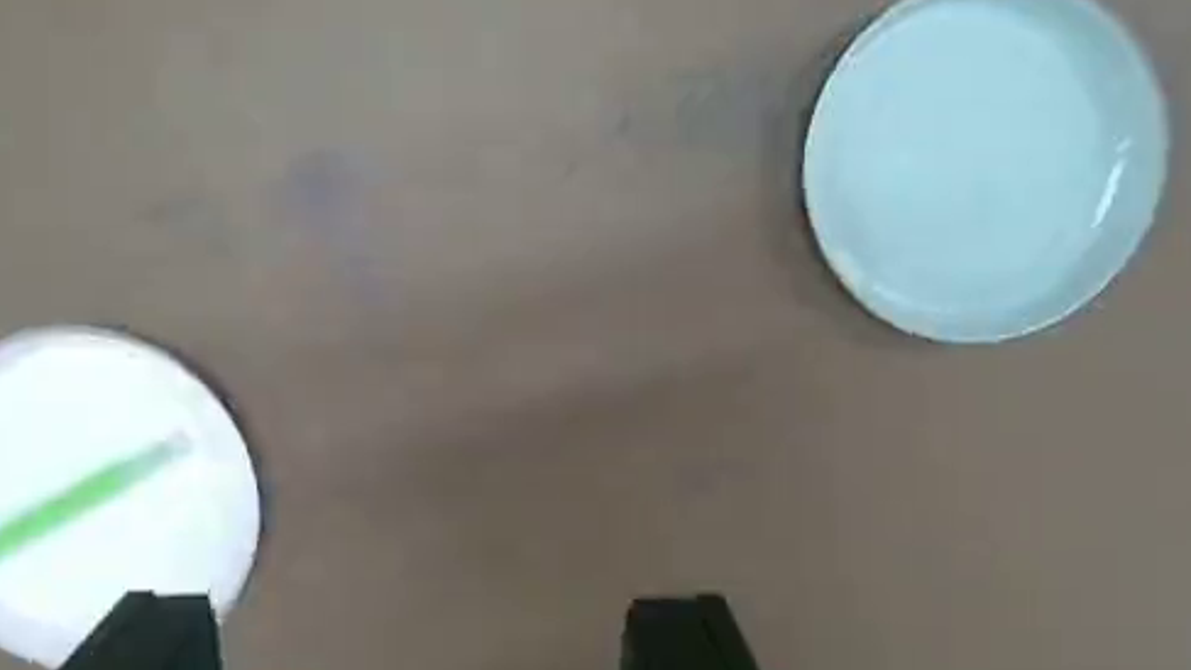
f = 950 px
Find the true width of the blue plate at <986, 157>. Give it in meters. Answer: Something like 0.190 m.
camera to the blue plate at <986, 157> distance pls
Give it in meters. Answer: It's about 0.490 m away.
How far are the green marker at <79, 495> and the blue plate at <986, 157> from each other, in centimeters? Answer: Straight line: 51.1 cm.
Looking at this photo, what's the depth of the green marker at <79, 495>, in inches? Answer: Estimated at 19.9 in.
